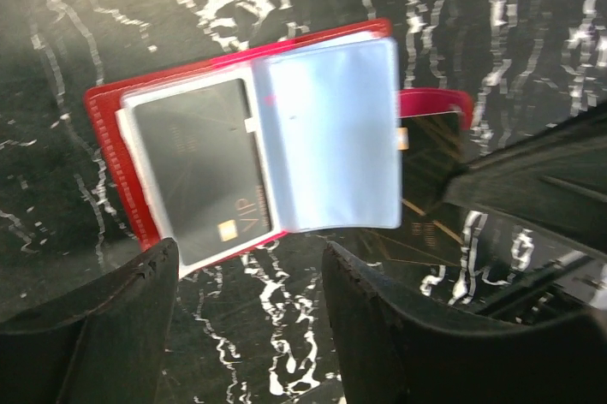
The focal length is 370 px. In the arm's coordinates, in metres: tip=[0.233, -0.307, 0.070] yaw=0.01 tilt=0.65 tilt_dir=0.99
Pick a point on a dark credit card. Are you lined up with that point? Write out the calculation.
Dark credit card: at (199, 142)
Where the gripper would land if lowered straight down: (214, 207)
Offset right in the image ≈ -0.007 m
Offset up in the image ≈ 0.034 m
Image right, in the arm's axes = (cos(yaw), sin(yaw)) = (cos(0.01), sin(0.01)) = (1.000, 0.010)
Image up, in the arm's axes = (-sin(yaw), cos(yaw)) = (-0.010, 1.000)
Move = offset right * image right + offset up * image up = -0.007 * (1.000, 0.010) + 0.034 * (-0.010, 1.000) = (-0.007, 0.034) m
Goal = tip + move = (0.233, -0.307) + (-0.007, 0.034) = (0.226, -0.273) m
Length of the move = sqrt((-0.007)^2 + 0.034^2) = 0.035 m
Lined up (within 0.02 m)? 0.035 >= 0.02, so no
